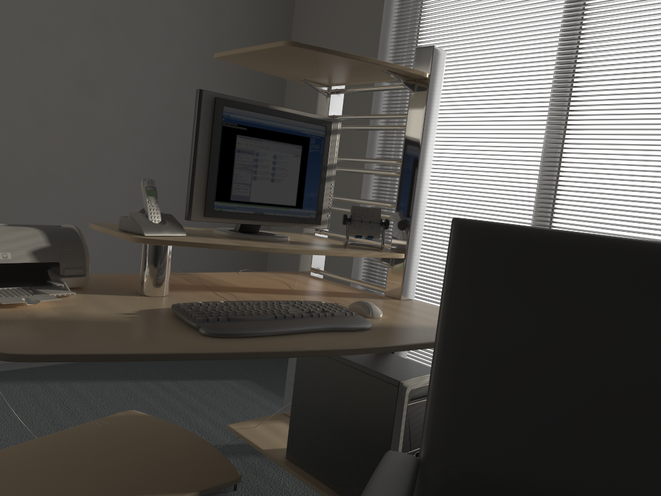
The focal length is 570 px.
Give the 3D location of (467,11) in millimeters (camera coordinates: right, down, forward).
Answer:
(683, -1175, 2851)

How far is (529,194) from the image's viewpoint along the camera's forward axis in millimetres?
2697

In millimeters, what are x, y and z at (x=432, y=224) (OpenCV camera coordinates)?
(555, -128, 3104)

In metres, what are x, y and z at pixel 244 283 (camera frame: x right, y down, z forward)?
(-0.28, 0.12, 1.88)

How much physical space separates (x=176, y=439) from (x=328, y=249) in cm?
72

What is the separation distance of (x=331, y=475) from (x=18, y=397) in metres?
1.58

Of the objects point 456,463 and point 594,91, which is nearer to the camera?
point 456,463

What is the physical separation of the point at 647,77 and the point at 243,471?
215cm

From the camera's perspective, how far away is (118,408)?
2550 mm

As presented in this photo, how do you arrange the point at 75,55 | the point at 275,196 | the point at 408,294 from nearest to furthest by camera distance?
1. the point at 275,196
2. the point at 408,294
3. the point at 75,55

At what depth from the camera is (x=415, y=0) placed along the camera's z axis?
3062 millimetres

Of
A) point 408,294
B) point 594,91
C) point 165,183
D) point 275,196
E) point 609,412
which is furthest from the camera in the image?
point 165,183

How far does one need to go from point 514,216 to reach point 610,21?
887mm

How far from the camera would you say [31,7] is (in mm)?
2702

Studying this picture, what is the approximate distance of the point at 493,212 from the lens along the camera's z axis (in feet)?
9.31

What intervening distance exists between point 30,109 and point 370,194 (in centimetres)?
180

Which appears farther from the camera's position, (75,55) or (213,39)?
(213,39)

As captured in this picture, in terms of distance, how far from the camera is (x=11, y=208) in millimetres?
2771

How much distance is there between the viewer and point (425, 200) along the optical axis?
192 centimetres

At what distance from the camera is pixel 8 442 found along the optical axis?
214 centimetres

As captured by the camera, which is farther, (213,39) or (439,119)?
(213,39)

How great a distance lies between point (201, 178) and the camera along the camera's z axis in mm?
1660

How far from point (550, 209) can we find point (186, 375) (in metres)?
2.02
